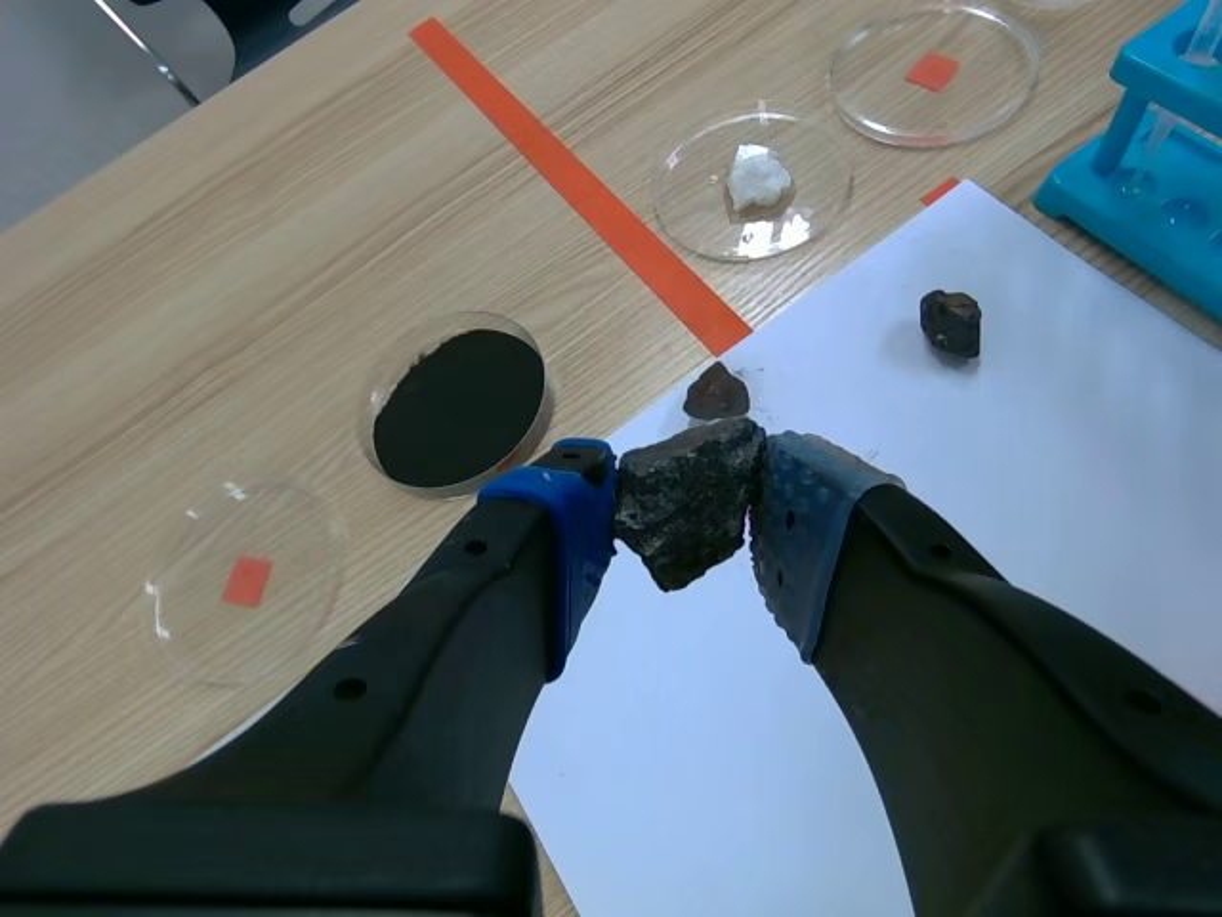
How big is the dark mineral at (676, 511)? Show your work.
True size ≈ 2.7 cm
Edge pixels: (615, 534), (760, 480)
Apparent size = √((760 − 615)² + (534 − 480)²) = 155 px
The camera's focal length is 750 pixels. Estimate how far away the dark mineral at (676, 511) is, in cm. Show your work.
Depth = focal length × true size ÷ apparent size = 750 × 2.7 ÷ 155 = 13.1 cm
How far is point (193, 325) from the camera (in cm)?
40.0
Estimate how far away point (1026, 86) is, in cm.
34.1
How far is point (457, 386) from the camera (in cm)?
33.8
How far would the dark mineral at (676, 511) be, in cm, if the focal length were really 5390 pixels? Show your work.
Depth = focal length × true size ÷ apparent size = 5390 × 2.7 ÷ 155 = 93.9 cm
